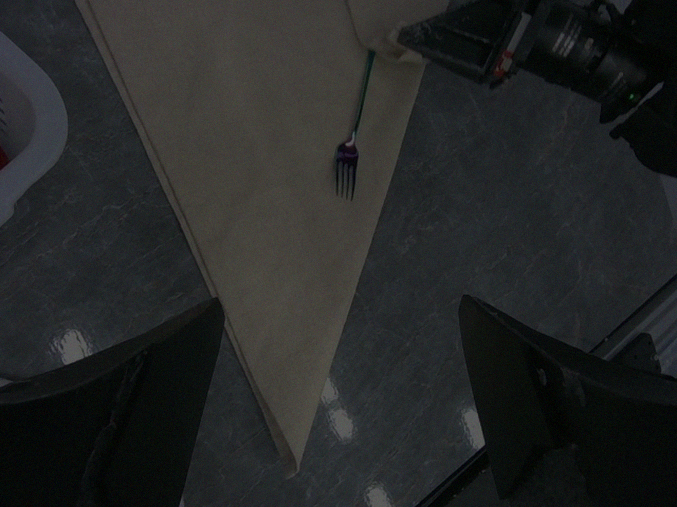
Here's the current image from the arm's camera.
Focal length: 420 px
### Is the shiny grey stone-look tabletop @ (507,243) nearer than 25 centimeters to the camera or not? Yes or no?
no

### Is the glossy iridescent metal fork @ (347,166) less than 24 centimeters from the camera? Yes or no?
no

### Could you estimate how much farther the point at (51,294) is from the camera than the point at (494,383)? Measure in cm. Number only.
17.7

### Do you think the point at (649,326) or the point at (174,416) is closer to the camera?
point at (174,416)

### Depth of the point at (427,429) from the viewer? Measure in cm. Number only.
43.0

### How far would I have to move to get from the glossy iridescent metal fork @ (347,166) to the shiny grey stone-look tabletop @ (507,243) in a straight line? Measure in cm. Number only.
22.6

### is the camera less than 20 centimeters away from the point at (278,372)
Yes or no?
no

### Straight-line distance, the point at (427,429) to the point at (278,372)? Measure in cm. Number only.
18.3

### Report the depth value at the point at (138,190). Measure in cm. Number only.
31.9

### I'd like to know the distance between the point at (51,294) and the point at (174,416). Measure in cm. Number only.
24.7

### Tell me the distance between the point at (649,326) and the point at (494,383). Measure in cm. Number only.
64.8

